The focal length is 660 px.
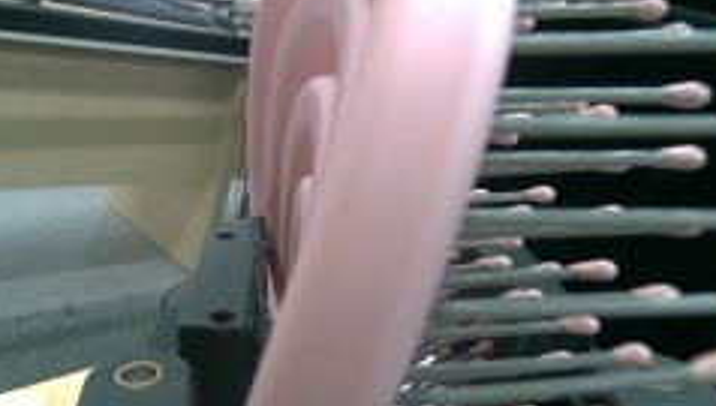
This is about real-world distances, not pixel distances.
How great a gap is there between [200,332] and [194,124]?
1.760 meters

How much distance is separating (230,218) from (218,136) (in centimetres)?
24.8

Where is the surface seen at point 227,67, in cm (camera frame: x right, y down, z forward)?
(-35.8, -36.4, 177.7)

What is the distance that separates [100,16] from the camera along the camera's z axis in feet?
3.636

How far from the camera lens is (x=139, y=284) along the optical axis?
71.80 inches

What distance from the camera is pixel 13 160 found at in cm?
143.5

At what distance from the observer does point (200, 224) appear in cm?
191.2

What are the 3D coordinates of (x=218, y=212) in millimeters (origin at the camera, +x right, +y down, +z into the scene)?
(-417, 27, 1907)

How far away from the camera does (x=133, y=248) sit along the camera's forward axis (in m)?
2.011

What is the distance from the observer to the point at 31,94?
1.413m

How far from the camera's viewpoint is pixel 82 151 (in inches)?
61.23

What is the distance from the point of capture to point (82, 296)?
1684mm

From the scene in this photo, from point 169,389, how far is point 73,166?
1.636m

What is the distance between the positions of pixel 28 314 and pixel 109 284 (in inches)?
10.54

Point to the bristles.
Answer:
(612, 302)
